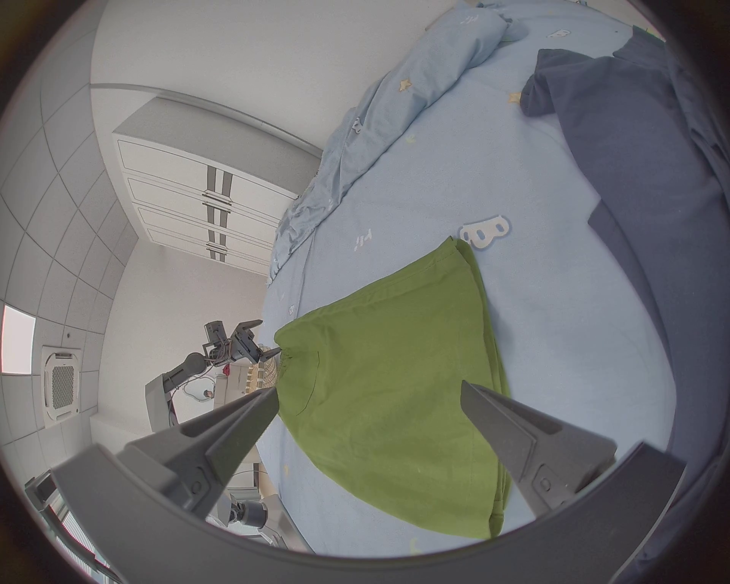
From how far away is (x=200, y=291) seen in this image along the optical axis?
2.09 m

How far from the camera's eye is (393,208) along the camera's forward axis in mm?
313

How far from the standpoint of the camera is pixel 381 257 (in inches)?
12.00

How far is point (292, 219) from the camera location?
837mm

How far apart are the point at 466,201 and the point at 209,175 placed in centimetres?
156.7

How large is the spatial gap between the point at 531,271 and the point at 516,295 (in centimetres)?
2.4

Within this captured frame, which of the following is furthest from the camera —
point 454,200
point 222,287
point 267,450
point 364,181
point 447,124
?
point 222,287

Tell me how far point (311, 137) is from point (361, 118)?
1.16 metres

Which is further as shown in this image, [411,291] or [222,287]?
[222,287]

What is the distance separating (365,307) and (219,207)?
1.68 meters

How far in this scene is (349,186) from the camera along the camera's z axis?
1.644ft

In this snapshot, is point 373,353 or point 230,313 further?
point 230,313

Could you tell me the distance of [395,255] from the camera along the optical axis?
280mm

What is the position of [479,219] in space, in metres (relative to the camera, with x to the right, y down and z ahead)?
(0.120, -0.076, 0.180)

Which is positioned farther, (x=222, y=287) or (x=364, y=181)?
(x=222, y=287)

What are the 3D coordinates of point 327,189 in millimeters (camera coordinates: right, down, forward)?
(-112, -318, 560)

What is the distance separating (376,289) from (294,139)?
5.343 feet

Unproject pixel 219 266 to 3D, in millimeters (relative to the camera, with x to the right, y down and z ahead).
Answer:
(-1892, -343, 2221)

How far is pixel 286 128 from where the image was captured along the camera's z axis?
116.6 centimetres

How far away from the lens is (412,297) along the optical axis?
226 millimetres

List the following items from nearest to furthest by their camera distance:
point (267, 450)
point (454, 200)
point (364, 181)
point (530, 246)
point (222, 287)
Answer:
point (530, 246)
point (454, 200)
point (364, 181)
point (267, 450)
point (222, 287)

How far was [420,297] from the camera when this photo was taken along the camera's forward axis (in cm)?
21.7

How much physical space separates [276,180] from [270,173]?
0.07 metres
